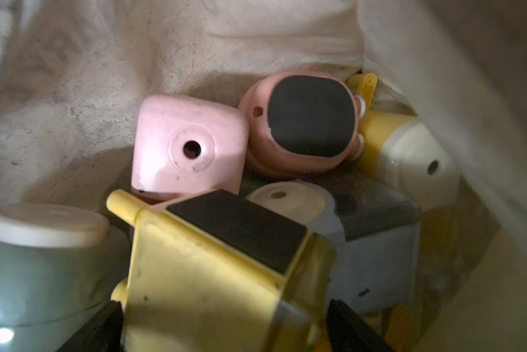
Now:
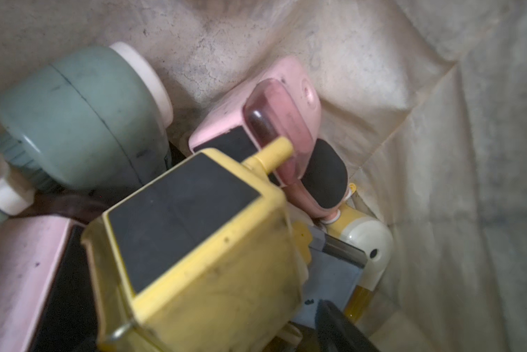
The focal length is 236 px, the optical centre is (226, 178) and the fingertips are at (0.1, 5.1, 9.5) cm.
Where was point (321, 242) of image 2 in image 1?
[339, 234]
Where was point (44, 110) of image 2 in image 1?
out of view
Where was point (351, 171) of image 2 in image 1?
[358, 64]
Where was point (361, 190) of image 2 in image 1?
[383, 78]
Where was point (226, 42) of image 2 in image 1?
[94, 90]
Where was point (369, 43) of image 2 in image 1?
out of view
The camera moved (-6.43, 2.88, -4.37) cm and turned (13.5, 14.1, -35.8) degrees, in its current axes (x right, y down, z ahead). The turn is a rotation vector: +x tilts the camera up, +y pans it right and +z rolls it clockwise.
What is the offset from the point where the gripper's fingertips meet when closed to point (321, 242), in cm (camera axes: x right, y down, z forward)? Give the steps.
Same point in image 1: (339, 234)
Lens distortion: small
Without the rotation = (339, 234) rotated by (-13.5, -14.1, 35.8) degrees = (213, 331)
Disparity in x = 213 − 321 = -108 px
Pixels from centre = 213 − 226 = -13 px
Depth = (focal length × move right − pixels from centre × move ahead) ÷ disparity = (236 × (-6.43) − (-13) × (-4.37)) ÷ (-108) = (-1517.48 − 56.81) ÷ (-108) = -1574.29 ÷ (-108) = 14.6 cm
Right of the camera ≈ 5.9 cm
Down from the camera ≈ 3.7 cm
Offset = (right, down, depth) − fingertips = (5.9, 3.7, 14.6) − (0.1, 5.1, 9.5) = (5.8, -1.4, 5.1) cm
Between the fingers? no
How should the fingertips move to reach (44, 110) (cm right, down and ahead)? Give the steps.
Same point in image 1: out of view, so can't triangulate
Depth by eye ≈ 9.5 cm
Right of the camera ≈ -7.4 cm
Down from the camera ≈ -2.6 cm
Offset = (right, down, depth) − fingertips = (-7.4, -2.6, 9.5) − (0.1, 5.1, 9.5) = (-7.5, -7.7, 0.0) cm
Between the fingers? no
